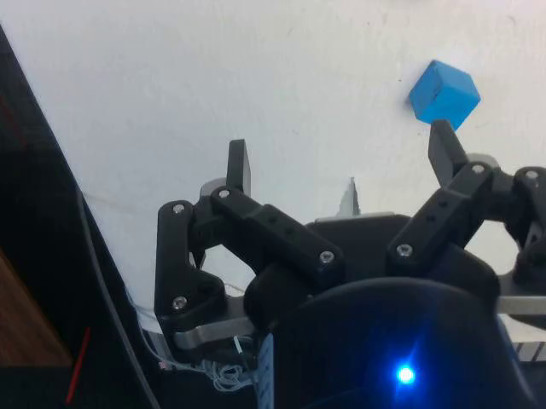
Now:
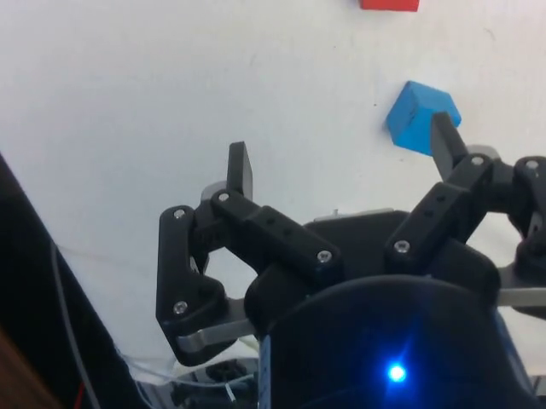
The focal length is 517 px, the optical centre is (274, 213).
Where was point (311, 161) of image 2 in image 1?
[334, 130]
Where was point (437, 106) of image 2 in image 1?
[458, 85]
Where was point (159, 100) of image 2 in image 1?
[198, 63]
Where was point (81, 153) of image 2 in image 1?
[117, 109]
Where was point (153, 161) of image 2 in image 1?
[185, 121]
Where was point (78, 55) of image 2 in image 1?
[125, 14]
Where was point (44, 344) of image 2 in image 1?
[51, 292]
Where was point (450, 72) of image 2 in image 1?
[472, 54]
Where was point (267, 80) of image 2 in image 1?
[301, 50]
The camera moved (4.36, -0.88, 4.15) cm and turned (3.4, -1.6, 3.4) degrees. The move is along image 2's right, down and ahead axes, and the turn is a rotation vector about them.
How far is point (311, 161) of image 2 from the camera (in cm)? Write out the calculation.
Match in image 1: (334, 130)
Lens distortion: small
Corrected for the turn = (334, 130) rotated by (-3.4, 1.6, -3.4) degrees = (344, 157)
Disparity in x = 344 - 311 = 33 px
Pixels from centre = 344 - 274 = 70 px
Depth = (focal length * move right - pixels from centre * move ahead) / disparity = (517 * 4.36 - 70 * 4.15) / 33 = (2254.12 - 290.5) / 33 = 1963.62 / 33 = 59.5 cm
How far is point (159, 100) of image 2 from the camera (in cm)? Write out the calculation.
Match in image 1: (198, 63)
Lens distortion: small
Corrected for the turn = (198, 63) rotated by (-3.4, 1.6, -3.4) degrees = (206, 100)
Disparity in x = 206 - 159 = 47 px
Pixels from centre = 206 - 274 = -68 px
Depth = (focal length * move right - pixels from centre * move ahead) / disparity = (517 * 4.36 - (-68) * 4.15) / 47 = (2254.12 - (-282.2)) / 47 = 2536.32 / 47 = 54.0 cm
